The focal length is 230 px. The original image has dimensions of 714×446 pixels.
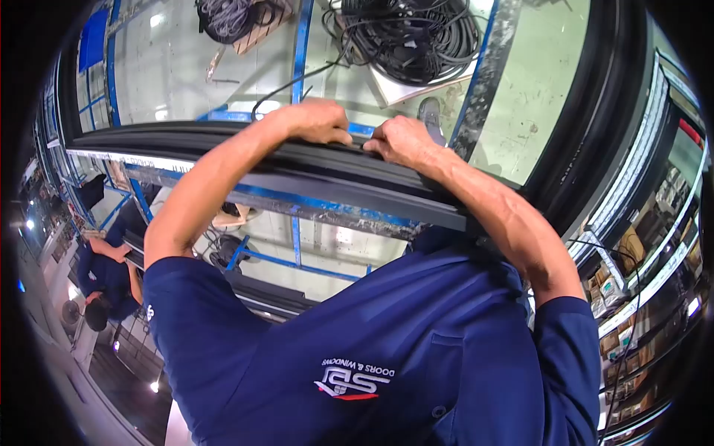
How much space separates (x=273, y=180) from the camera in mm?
305

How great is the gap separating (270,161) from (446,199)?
27.6cm

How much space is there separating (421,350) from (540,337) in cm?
13.1

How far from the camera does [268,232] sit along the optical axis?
181.6 cm

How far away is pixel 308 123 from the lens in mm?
295

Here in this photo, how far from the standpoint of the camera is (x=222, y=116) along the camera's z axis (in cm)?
98.7

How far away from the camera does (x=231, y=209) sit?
149.9 centimetres

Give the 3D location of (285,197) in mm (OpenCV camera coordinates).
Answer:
(-197, -62, 520)

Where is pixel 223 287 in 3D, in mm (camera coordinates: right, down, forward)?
(-161, 72, 211)

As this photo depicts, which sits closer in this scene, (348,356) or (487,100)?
(348,356)

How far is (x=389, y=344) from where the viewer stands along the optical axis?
0.609 ft

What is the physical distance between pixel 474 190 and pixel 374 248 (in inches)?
61.16

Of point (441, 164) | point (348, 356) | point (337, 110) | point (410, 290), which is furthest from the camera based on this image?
point (337, 110)

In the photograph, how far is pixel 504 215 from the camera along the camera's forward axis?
24.4 centimetres

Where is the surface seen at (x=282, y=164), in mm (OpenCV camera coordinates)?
(-128, -87, 317)

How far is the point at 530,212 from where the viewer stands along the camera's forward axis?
0.738 feet

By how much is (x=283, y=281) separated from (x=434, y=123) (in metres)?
2.09

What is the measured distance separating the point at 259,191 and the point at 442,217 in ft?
1.40

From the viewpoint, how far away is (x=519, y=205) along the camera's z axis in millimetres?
233

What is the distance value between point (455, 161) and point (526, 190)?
0.782 ft

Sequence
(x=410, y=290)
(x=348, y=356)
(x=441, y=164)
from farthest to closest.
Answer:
1. (x=441, y=164)
2. (x=410, y=290)
3. (x=348, y=356)

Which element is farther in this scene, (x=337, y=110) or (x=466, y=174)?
(x=337, y=110)
